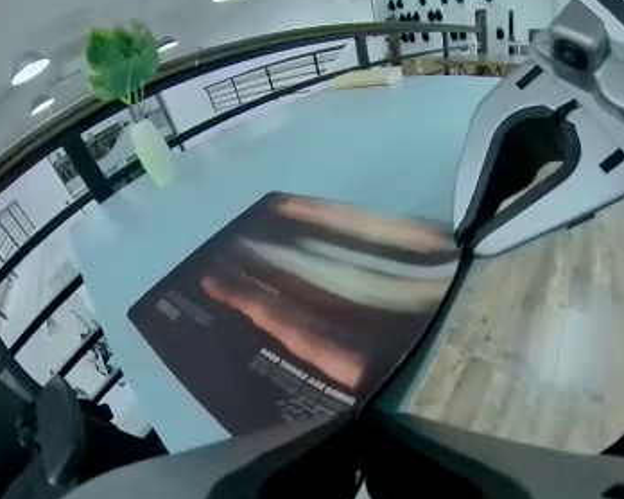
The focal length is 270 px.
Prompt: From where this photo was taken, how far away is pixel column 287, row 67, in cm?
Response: Looks like 487.7 cm.

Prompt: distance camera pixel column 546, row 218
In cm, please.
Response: I'd say 10.6 cm.

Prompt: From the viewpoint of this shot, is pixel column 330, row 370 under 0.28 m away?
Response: Yes

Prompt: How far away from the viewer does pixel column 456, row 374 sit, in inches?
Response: About 4.3 in.

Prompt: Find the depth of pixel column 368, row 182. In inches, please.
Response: I'd say 11.1 in.

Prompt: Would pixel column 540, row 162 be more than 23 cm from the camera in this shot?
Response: No

